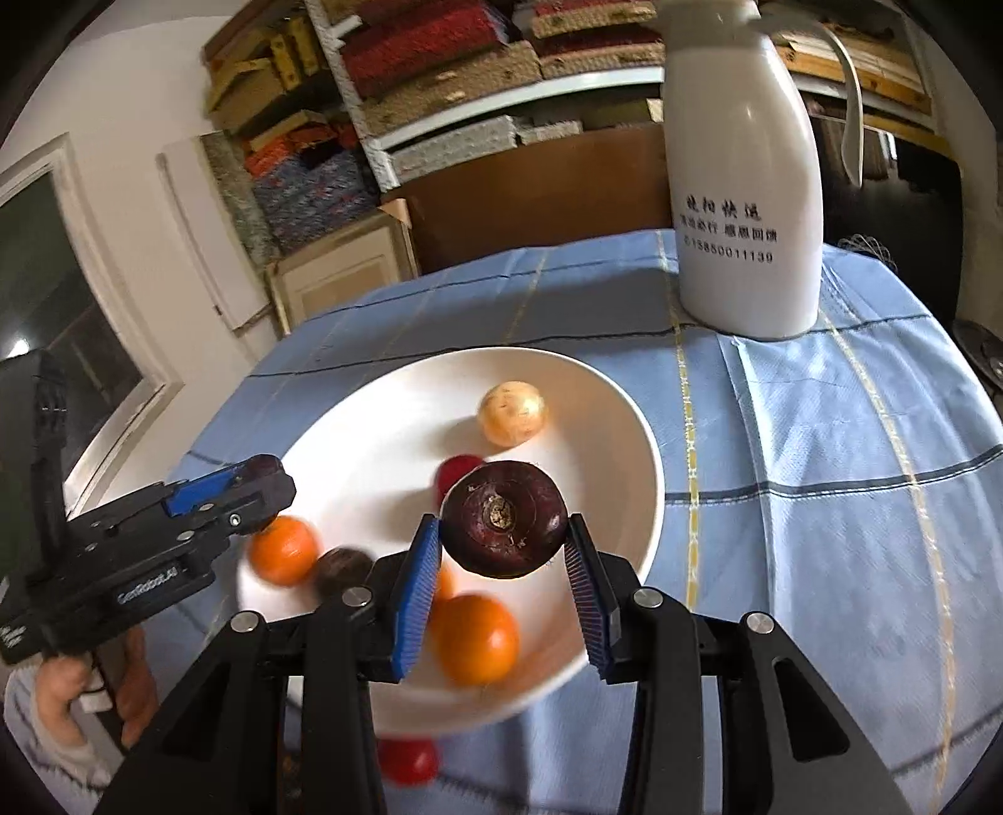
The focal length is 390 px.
- Estimate the pale yellow fruit near x=513, y=412's real width, not how big it looks in the image. [centimetres] Answer in JSON.
- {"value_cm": 4.2}
- Which of the pale yellow fruit near x=513, y=412 and the white plate near x=377, y=427 is at the greater distance from the camera? Answer in JSON.
- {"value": "white plate"}
- If you measured from the camera, would the white thermos jug near x=746, y=189 or the dark purple fruit near x=505, y=518 be closer? Answer in JSON.
- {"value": "dark purple fruit"}
